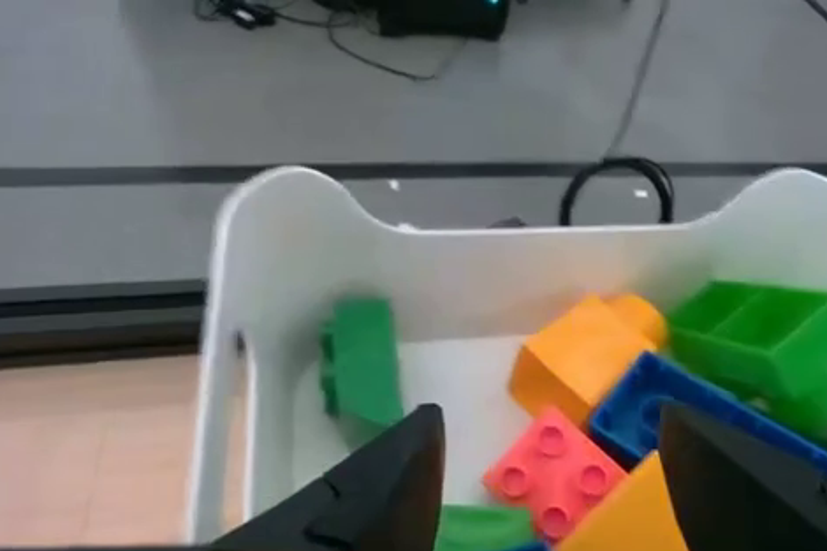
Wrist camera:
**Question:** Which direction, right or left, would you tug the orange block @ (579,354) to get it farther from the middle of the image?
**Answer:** right

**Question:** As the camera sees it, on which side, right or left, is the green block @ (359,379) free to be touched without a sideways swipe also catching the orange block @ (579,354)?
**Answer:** left

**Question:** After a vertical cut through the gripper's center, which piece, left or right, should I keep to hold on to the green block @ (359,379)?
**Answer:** left

